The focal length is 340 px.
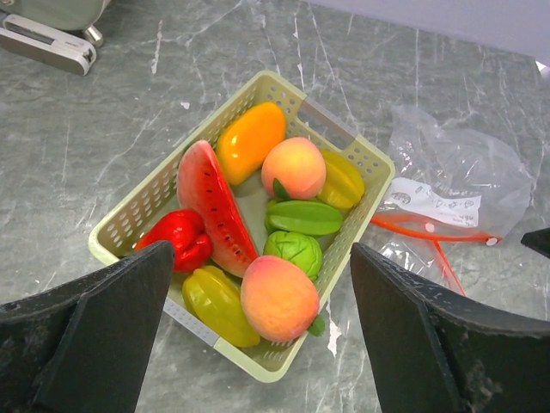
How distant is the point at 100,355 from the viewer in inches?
3.58

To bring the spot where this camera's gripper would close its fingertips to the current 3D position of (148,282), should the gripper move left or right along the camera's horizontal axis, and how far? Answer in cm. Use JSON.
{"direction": "left", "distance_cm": 4.8}

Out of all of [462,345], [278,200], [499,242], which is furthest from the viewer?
[499,242]

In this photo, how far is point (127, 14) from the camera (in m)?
0.490

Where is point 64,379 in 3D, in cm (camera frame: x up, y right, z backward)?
(-3.9, -4.8, -7.5)

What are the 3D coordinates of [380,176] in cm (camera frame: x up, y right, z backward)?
(4.0, 13.5, -42.7)

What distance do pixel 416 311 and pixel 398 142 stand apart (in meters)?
0.505

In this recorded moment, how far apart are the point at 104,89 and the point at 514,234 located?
65.5 centimetres

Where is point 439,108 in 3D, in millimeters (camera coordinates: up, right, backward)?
(182, 302, -610)

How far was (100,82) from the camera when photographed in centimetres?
43.7

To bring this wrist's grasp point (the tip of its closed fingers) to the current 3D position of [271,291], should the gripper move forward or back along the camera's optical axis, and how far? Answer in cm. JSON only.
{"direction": "forward", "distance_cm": 13.7}

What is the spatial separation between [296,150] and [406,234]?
0.190 meters

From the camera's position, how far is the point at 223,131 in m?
0.410

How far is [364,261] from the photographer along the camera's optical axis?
0.128 metres

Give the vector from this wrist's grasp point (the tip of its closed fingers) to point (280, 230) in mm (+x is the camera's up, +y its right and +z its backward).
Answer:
(-6, 6, -236)

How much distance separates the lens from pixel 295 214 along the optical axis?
0.386 meters

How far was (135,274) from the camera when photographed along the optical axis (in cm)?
11.3

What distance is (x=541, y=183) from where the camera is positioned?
2.015ft

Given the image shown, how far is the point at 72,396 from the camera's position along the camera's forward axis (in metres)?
0.080

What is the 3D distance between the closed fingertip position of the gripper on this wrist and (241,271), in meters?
0.215

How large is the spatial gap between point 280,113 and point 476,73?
1.665 ft

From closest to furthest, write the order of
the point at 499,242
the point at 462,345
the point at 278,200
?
the point at 462,345 < the point at 278,200 < the point at 499,242

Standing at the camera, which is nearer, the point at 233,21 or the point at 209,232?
the point at 209,232

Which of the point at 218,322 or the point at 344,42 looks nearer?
the point at 218,322

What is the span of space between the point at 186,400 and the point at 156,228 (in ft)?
0.571

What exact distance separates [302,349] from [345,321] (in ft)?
0.214
